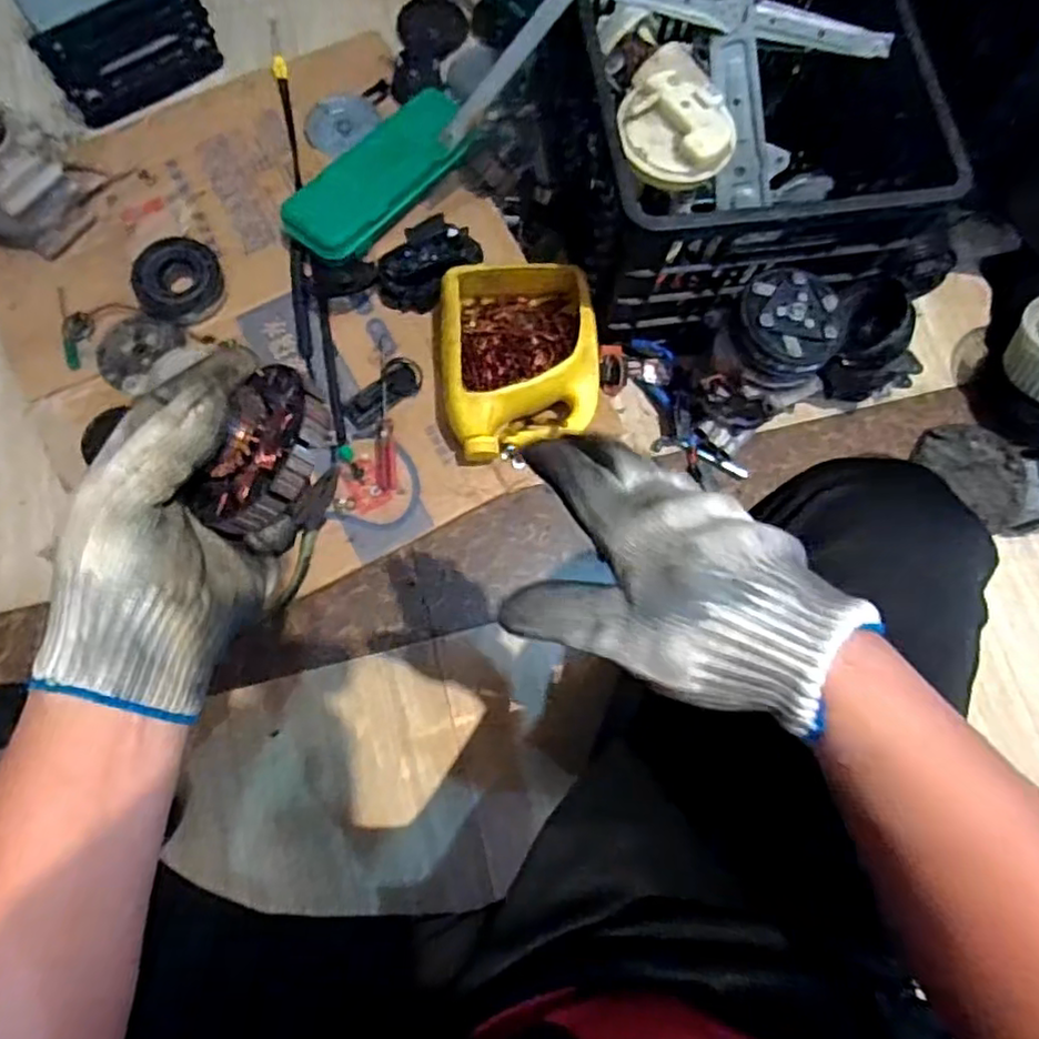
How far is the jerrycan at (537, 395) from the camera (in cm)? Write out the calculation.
Edges: (492, 266), (492, 461)
Actual span: about 23.1 cm
Span in pixels = 461 - 266 = 195 px
Focal length: about 720 px
Depth = focal length * actual span / span in pixels = 720 * 23.1 / 195 = 85.3 cm
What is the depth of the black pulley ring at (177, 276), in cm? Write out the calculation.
Edges: (129, 281), (225, 281)
Actual span: about 11.8 cm
Span in pixels = 225 - 129 = 96 px
Depth = focal length * actual span / span in pixels = 720 * 11.8 / 96 = 88.5 cm
